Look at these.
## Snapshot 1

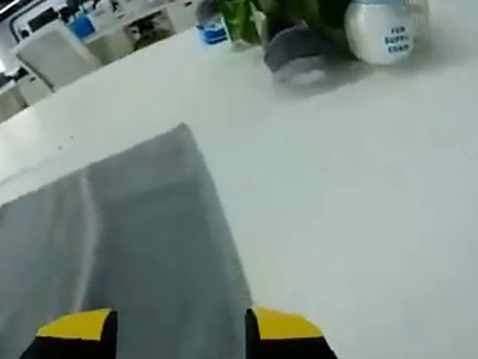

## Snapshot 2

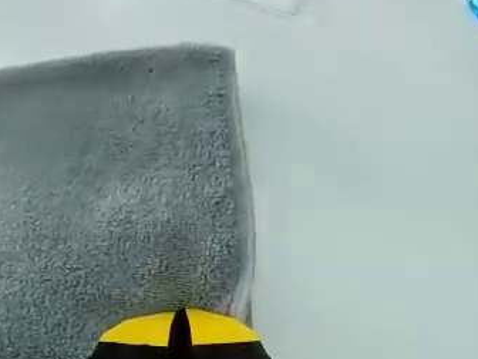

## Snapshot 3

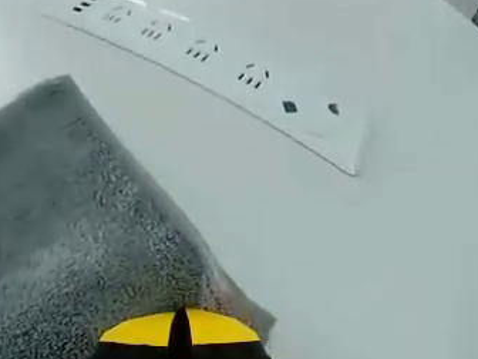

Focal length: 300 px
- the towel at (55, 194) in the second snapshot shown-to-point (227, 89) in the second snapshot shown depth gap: 34 millimetres
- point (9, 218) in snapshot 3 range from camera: 107 millimetres
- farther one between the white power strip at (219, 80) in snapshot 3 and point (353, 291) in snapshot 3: the white power strip at (219, 80) in snapshot 3
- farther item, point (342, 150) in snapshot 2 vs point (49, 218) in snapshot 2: point (342, 150) in snapshot 2
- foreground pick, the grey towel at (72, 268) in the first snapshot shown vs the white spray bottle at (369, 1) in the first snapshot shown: the grey towel
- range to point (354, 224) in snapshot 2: 152 millimetres
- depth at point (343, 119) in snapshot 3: 198 millimetres
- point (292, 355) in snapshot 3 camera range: 124 millimetres
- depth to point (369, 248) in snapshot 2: 147 millimetres
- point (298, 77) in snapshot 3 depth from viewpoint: 208 millimetres
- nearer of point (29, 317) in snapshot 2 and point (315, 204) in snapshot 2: point (29, 317) in snapshot 2
